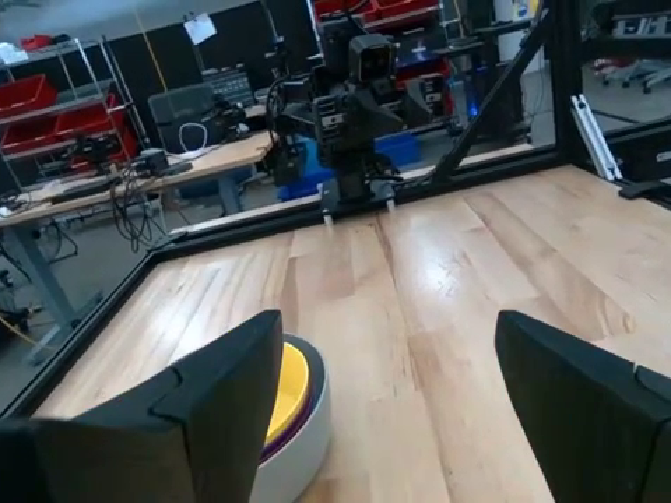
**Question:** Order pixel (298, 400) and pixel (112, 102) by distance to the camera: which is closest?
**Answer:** Pixel (298, 400), by the look of it.

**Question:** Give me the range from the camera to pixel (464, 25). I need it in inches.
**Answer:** 145.2 in or so.

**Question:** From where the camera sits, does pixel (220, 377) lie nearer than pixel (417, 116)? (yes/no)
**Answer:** yes

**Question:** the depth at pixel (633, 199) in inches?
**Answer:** Maybe 22.2 in.

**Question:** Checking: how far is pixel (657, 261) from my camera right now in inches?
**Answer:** It's about 17.0 in away.

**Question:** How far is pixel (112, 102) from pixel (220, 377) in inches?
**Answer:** Straight line: 167.1 in.

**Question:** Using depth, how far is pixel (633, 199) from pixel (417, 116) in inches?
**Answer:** 11.8 in or so.

